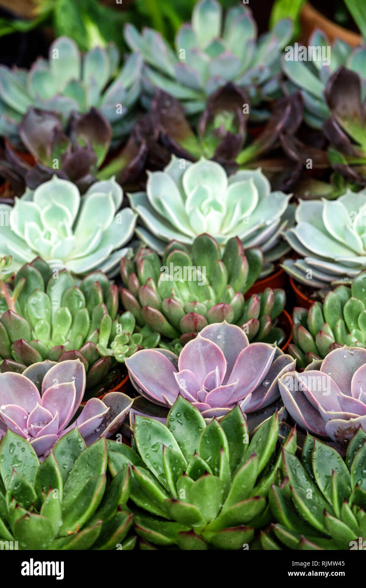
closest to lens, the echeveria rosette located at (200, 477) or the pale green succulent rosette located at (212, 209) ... The echeveria rosette.
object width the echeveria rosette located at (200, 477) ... 9.0 cm.
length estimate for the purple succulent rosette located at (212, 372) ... 9.0 cm.
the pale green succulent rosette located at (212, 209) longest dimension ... 11.3 cm.
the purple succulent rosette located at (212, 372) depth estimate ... 47.4 cm.
